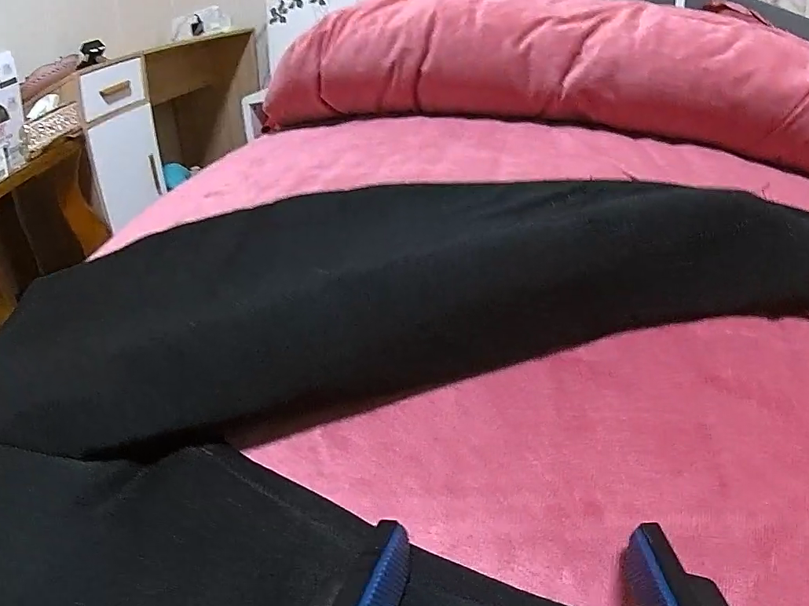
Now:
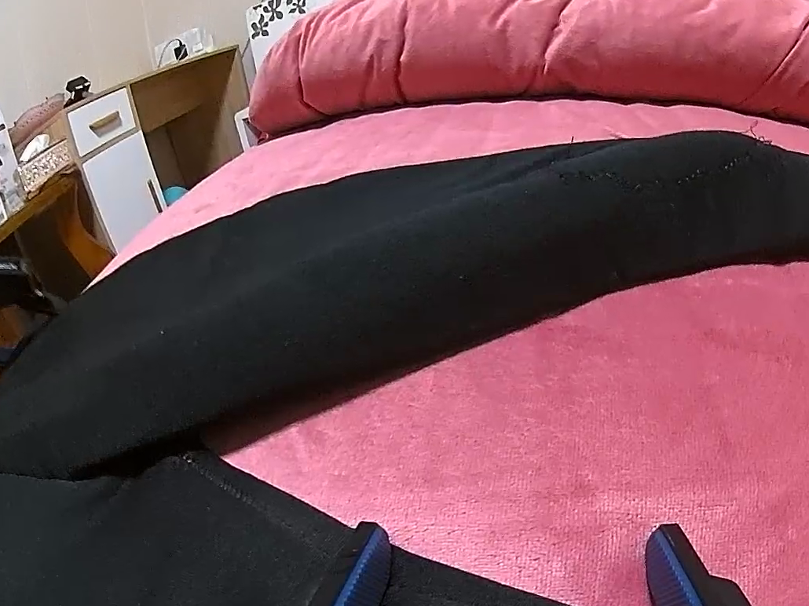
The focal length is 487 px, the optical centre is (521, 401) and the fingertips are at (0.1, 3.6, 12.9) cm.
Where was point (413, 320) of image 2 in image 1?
[440, 342]
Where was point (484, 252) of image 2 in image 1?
[512, 286]
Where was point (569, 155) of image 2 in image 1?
[585, 194]
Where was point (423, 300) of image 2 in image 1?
[452, 324]
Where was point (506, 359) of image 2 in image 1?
[524, 385]
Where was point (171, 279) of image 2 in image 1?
[186, 268]
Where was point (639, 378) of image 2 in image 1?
[647, 417]
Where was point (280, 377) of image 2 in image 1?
[307, 382]
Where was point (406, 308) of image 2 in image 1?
[435, 330]
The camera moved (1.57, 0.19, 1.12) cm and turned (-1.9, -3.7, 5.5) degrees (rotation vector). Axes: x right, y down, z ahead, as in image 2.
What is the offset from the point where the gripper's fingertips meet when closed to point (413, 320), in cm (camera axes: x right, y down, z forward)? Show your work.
In image 1: (440, 342)
Lens distortion: small
With the camera's turn undone = (440, 342) rotated by (1.9, 3.7, -5.5) degrees = (466, 333)
Disparity in x = 466 − 413 = 53 px
Pixels from centre = 466 − 521 = -55 px
Depth = (focal length × move right − pixels from centre × move ahead) / disparity = (487 × 1.57 − (-55) × 1.12) / 53 = (764.59 − (-61.6)) / 53 = 826.19 / 53 = 15.6 cm
Right of the camera ≈ -3.6 cm
Down from the camera ≈ -2.7 cm
Offset = (right, down, depth) − fingertips = (-3.6, -2.7, 15.6) − (0.1, 3.6, 12.9) = (-3.7, -6.3, 2.7) cm
Is that point where the fingertips would close? no
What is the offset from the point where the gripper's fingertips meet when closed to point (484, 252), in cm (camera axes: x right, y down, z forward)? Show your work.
In image 1: (512, 286)
Lens distortion: small
With the camera's turn undone = (512, 286) rotated by (1.9, 3.7, -5.5) degrees = (532, 269)
Disparity in x = 532 − 484 = 48 px
Pixels from centre = 532 − 521 = 11 px
Depth = (focal length × move right − pixels from centre × move ahead) / disparity = (487 × 1.57 − 11 × 1.12) / 48 = (764.59 − 12.32) / 48 = 752.27 / 48 = 15.7 cm
Right of the camera ≈ -1.3 cm
Down from the camera ≈ -5.0 cm
Offset = (right, down, depth) − fingertips = (-1.3, -5.0, 15.7) − (0.1, 3.6, 12.9) = (-1.4, -8.6, 2.8) cm
Is that point where the fingertips would close? no
